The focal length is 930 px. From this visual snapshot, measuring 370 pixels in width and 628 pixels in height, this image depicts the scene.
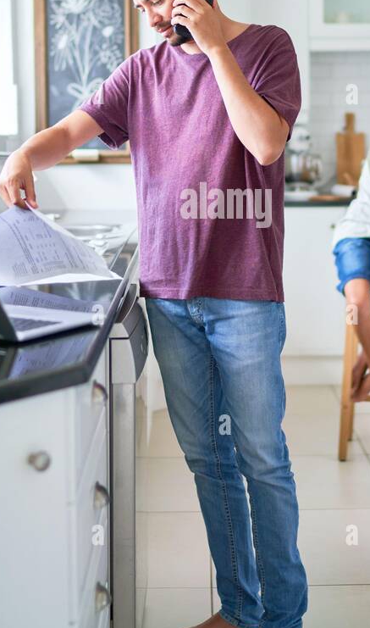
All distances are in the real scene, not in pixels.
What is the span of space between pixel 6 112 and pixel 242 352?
2.32m

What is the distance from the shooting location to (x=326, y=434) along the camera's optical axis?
12.2ft

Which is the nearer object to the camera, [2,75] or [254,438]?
[254,438]

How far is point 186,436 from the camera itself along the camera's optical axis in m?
2.00

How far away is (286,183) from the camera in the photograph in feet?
15.3

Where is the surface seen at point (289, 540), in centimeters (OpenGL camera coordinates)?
(21, -46, -194)

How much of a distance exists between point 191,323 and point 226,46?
558 millimetres

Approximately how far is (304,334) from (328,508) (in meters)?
1.42

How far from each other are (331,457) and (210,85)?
2.02 m

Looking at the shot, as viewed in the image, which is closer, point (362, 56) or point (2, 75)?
point (2, 75)

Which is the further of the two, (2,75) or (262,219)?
(2,75)

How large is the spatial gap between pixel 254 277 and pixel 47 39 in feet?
8.42

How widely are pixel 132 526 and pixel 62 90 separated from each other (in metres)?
2.61

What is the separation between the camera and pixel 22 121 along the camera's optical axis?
4039 mm

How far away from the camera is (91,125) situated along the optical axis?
6.39 ft

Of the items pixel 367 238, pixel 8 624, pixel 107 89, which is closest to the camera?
pixel 8 624

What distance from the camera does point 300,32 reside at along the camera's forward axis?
4.51 m

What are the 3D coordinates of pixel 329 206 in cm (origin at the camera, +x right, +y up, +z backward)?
(66, 49, -421)

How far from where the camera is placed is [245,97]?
5.29ft

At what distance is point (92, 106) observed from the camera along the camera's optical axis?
194 cm

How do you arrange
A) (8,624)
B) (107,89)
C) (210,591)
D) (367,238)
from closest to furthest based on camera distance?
(8,624) < (107,89) < (210,591) < (367,238)

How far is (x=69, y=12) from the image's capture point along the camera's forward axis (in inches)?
157

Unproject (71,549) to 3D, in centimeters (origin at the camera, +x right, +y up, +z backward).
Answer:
(-15, -31, -128)
